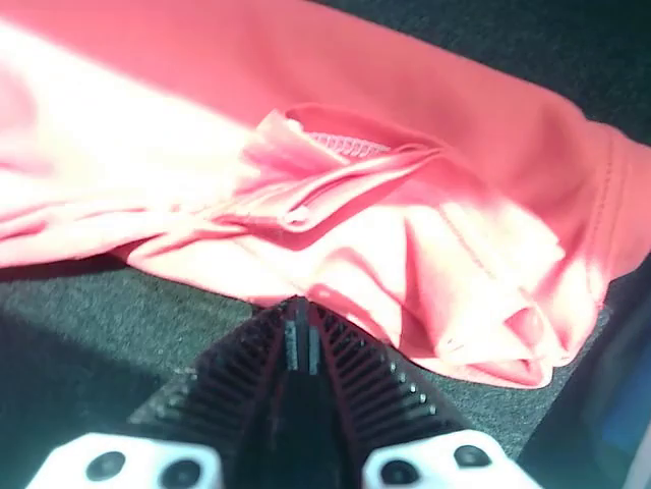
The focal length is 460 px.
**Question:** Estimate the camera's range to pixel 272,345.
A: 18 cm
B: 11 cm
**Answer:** B: 11 cm

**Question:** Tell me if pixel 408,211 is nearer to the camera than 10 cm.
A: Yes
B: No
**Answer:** B: No

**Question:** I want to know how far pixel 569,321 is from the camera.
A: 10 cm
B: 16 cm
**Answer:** B: 16 cm

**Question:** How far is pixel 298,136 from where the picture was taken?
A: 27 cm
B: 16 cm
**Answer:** B: 16 cm

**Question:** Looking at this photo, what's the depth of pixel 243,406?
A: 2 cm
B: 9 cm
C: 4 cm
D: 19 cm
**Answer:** B: 9 cm

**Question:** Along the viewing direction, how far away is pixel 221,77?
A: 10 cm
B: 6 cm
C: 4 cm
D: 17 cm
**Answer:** D: 17 cm

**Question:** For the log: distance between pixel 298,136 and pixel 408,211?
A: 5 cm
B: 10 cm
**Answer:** A: 5 cm

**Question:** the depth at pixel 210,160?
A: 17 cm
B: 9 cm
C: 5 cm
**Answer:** A: 17 cm

